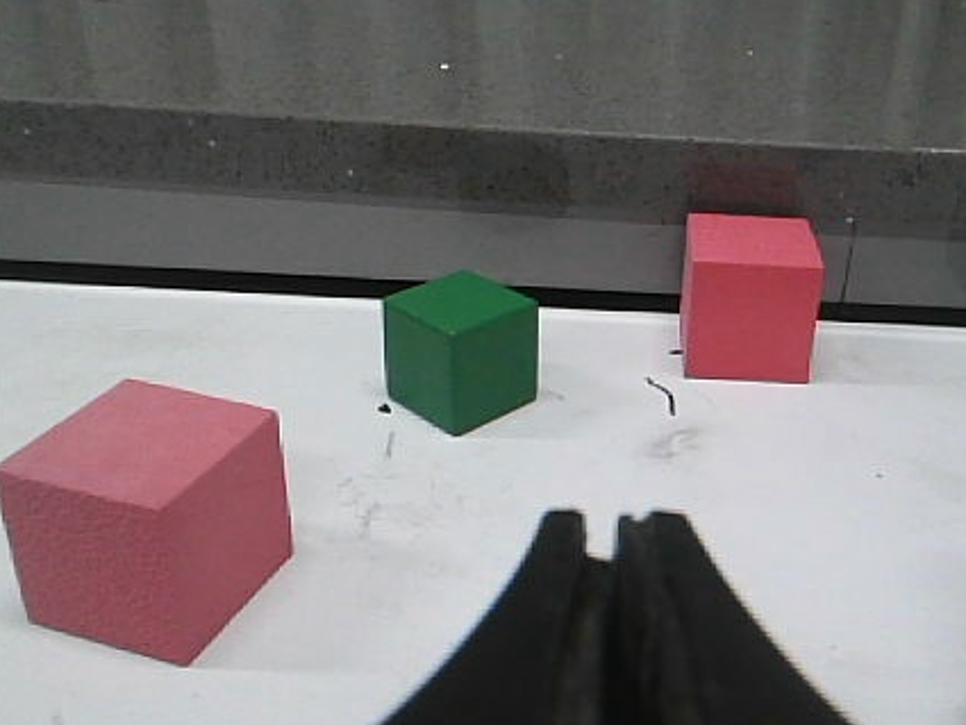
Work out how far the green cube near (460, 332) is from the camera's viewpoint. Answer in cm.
around 44.5 cm
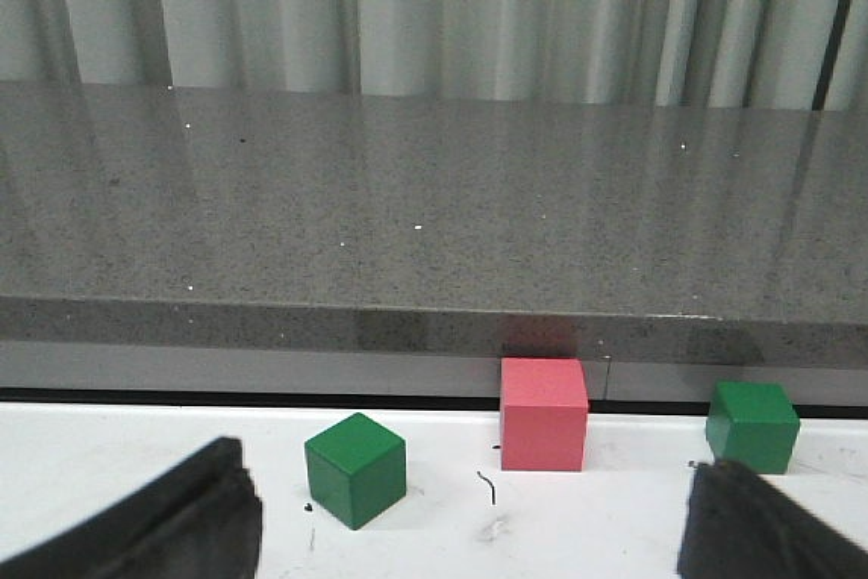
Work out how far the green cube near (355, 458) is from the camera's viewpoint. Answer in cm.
around 47.3 cm
